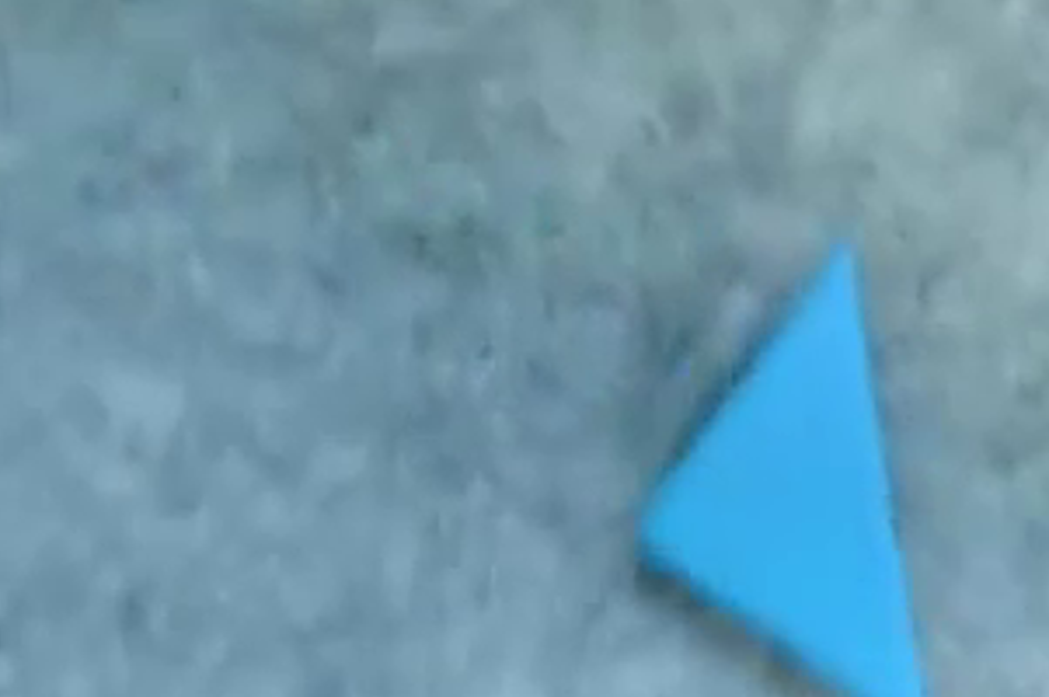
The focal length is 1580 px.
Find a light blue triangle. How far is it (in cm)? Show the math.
Pixel: (799, 500)
Endpoints: (639, 532), (890, 490)
Size in the image = √((890 − 639)² + (532 − 490)²) = 254 px
Actual size ≈ 2.7 cm
Depth = focal length × actual size / size in the image = 1580 × 2.7 / 254 = 16.8 cm
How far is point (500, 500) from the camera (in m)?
0.173
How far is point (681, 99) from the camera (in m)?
0.174
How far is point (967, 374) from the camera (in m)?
0.173
